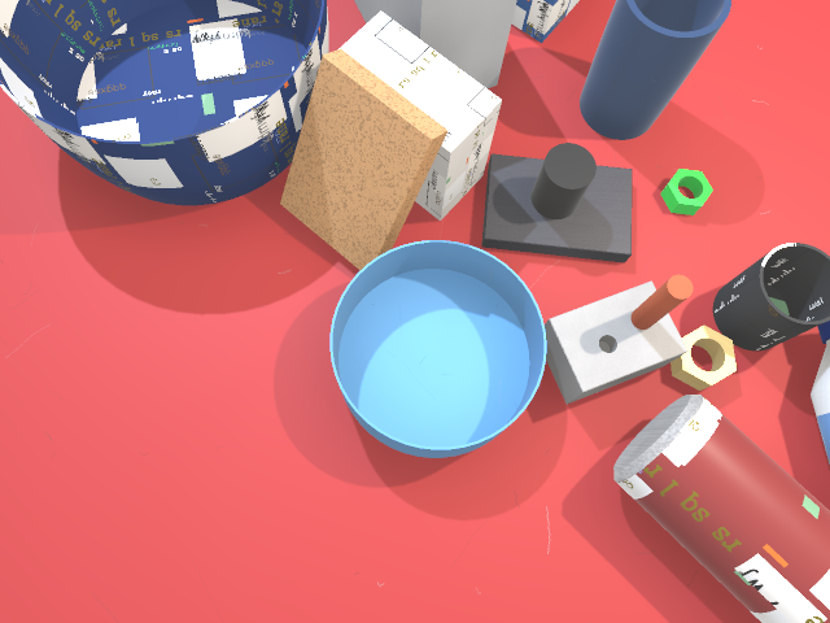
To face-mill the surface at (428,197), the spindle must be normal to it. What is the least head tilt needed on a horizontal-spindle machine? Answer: ~0°.
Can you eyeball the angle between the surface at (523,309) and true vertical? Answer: ~0°.
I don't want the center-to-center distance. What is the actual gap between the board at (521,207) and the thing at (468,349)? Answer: ~2 cm.
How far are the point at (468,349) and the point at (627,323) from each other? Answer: ~9 cm.
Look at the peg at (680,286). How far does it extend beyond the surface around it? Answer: ~5 cm.
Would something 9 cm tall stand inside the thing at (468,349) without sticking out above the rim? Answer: No.
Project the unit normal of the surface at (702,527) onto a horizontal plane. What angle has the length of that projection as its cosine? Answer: ~38°.
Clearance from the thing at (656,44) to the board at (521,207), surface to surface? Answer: ~3 cm.
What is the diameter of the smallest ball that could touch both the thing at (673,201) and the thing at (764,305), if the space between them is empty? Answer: ~5 cm.
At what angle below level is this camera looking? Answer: ~72°.
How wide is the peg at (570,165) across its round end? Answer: ~3 cm.
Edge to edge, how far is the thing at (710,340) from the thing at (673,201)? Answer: ~8 cm.
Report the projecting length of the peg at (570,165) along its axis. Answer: ~4 cm.
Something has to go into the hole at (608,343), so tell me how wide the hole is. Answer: ~1 cm.
